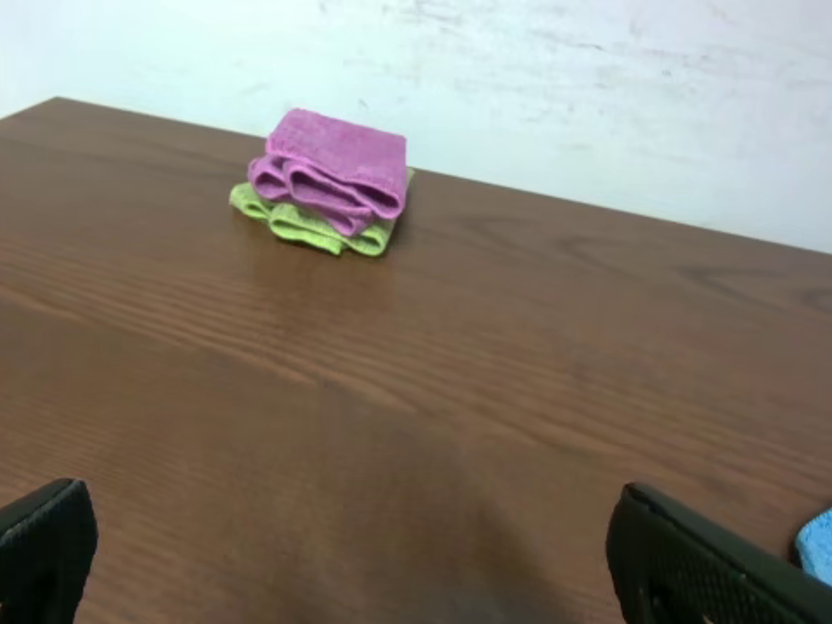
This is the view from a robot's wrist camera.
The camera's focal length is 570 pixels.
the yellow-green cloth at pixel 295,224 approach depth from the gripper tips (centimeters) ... 35.6
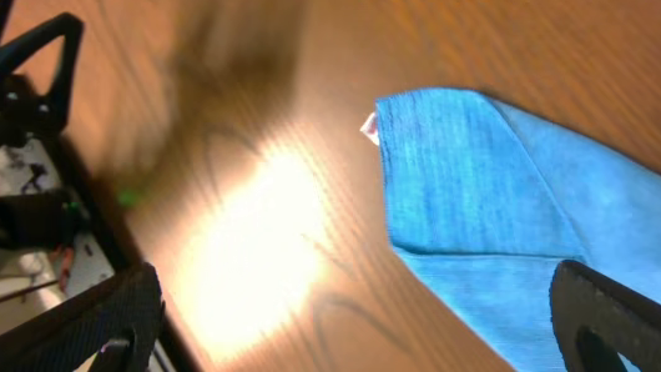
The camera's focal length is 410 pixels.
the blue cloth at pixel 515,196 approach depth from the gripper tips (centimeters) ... 21.5
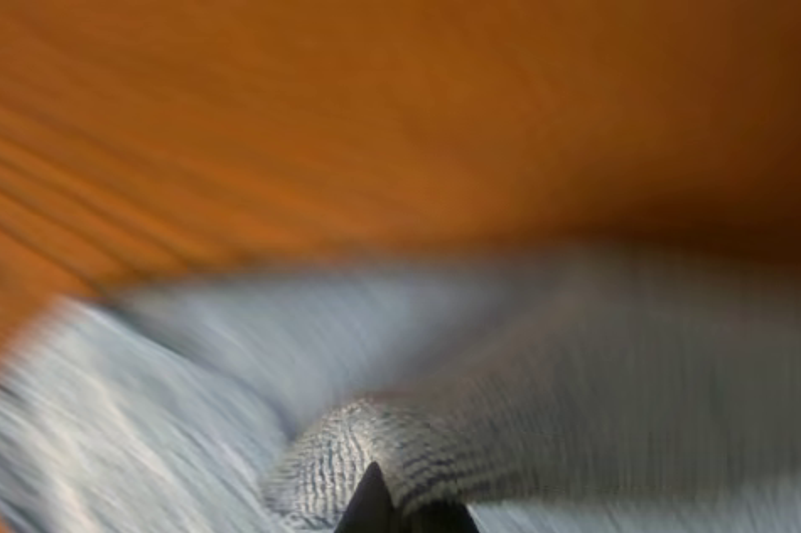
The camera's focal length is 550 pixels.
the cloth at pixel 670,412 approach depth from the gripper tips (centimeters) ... 4.5
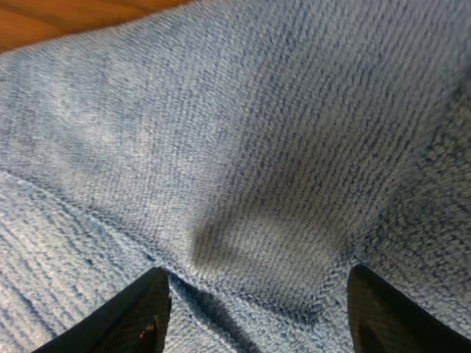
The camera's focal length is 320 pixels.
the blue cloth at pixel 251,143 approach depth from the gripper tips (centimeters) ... 2.6
